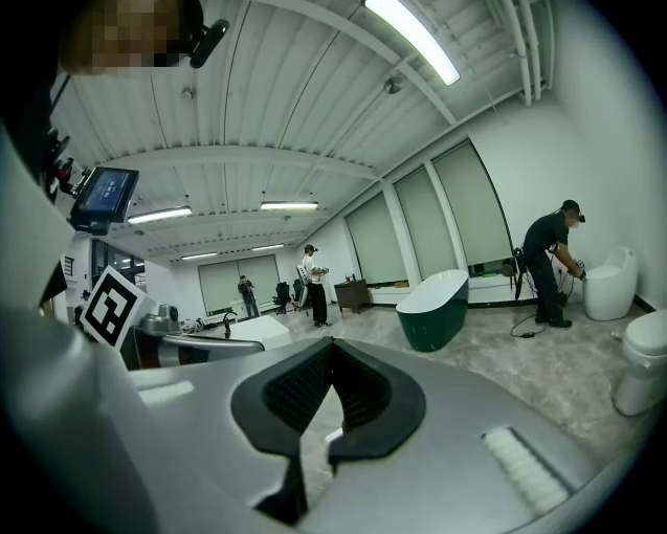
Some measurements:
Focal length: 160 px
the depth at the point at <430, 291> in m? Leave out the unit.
2.09

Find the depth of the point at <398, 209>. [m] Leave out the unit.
2.92

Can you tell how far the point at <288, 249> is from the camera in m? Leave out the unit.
5.53

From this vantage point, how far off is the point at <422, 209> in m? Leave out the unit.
2.62

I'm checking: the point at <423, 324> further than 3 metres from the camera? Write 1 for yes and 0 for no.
0

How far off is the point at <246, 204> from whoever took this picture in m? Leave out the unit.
3.00

